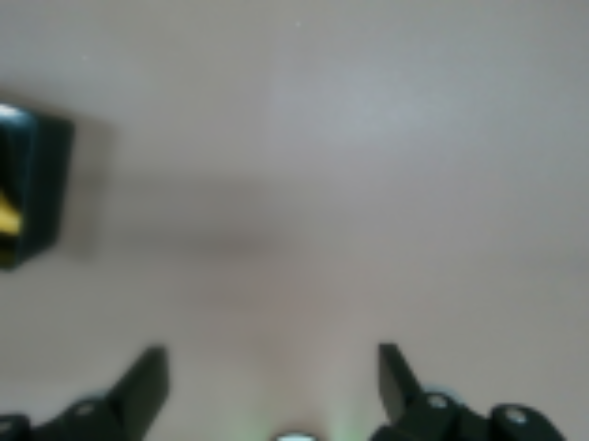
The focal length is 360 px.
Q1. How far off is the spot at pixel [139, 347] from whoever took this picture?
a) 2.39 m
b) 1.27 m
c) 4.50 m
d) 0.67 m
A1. d

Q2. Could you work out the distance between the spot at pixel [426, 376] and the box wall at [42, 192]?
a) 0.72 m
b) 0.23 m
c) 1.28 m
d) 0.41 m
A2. a

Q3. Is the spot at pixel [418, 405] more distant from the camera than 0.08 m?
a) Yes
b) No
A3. a

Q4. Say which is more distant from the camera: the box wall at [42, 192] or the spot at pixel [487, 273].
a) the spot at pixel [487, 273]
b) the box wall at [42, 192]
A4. a

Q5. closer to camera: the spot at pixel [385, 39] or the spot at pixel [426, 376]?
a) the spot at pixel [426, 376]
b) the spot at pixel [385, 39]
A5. b

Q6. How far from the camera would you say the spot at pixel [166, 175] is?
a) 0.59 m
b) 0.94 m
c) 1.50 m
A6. a

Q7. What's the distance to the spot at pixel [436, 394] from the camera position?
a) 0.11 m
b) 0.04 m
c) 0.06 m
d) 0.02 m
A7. a

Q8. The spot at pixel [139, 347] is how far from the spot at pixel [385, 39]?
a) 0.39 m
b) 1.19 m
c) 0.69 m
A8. c

